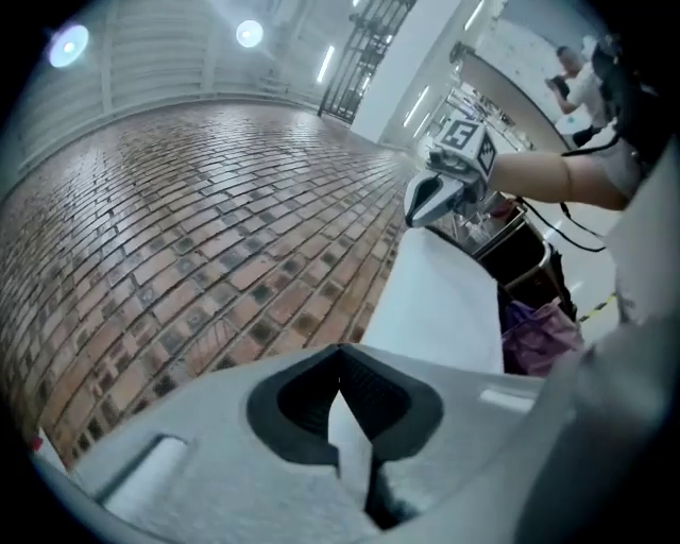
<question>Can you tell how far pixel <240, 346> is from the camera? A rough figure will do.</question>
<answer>about 264 mm</answer>
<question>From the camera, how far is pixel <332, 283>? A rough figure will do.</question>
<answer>about 434 mm</answer>
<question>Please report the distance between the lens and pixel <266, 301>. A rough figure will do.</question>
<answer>about 336 mm</answer>
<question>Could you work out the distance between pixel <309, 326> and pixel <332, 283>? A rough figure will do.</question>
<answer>about 136 mm</answer>
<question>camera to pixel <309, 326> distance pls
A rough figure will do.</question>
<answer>about 344 mm</answer>
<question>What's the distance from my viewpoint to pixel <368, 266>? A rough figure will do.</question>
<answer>about 530 mm</answer>
